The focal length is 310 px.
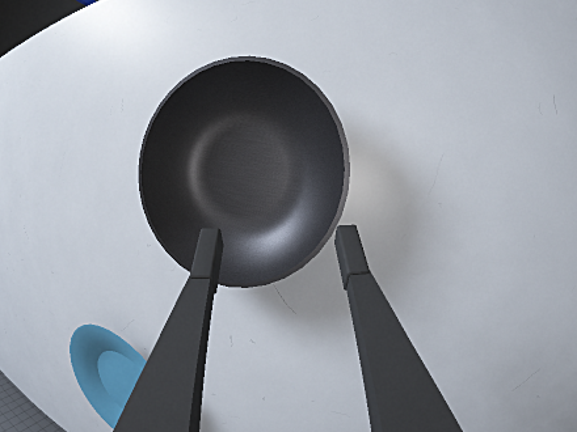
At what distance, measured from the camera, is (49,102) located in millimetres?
265

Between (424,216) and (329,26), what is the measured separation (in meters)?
0.14

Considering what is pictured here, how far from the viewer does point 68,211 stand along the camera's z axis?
262 millimetres

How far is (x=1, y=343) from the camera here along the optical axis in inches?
14.68

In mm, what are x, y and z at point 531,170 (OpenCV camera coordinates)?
(158, -25, 156)

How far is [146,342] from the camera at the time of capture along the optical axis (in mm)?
248

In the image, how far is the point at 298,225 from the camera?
188 millimetres

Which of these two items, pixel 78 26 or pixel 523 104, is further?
pixel 78 26

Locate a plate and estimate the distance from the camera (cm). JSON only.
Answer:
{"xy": [105, 369], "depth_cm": 26.7}

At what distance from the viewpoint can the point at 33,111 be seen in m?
0.28

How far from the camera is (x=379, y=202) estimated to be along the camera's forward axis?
18.5 cm

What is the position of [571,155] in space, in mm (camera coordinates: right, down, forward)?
(193, -35, 145)

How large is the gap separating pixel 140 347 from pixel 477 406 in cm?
29.1

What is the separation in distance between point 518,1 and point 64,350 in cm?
57.5

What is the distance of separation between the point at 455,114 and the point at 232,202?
0.516ft

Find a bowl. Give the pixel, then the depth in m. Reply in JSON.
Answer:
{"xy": [245, 168], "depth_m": 0.201}

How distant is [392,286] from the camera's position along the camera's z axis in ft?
0.61

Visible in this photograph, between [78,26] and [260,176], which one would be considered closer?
[260,176]
